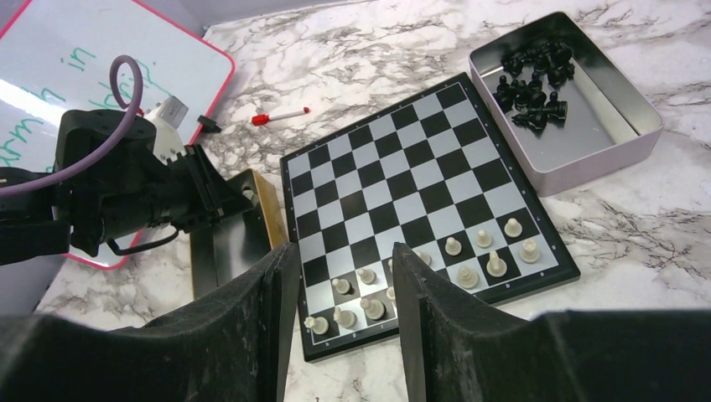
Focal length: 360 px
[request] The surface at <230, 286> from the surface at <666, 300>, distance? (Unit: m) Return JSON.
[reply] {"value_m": 0.356}
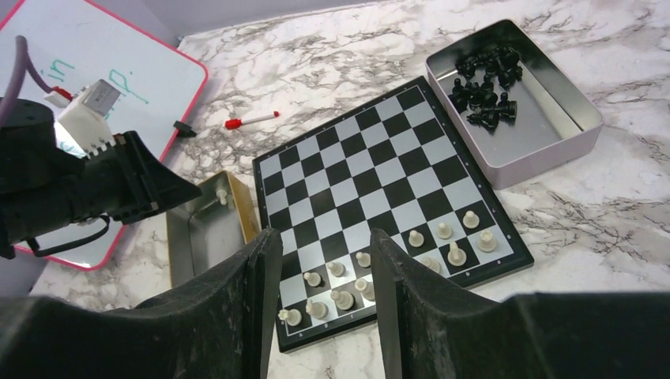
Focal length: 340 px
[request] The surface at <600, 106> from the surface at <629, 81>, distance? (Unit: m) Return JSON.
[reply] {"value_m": 0.042}
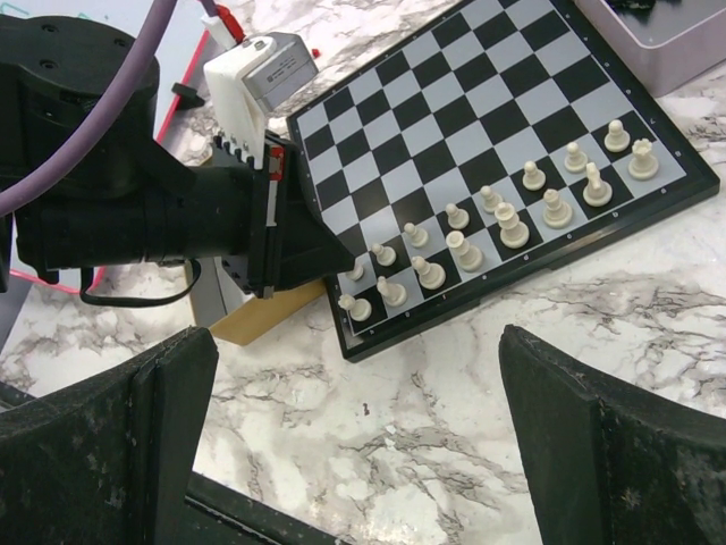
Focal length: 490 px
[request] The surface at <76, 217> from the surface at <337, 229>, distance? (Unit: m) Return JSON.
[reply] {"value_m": 0.222}
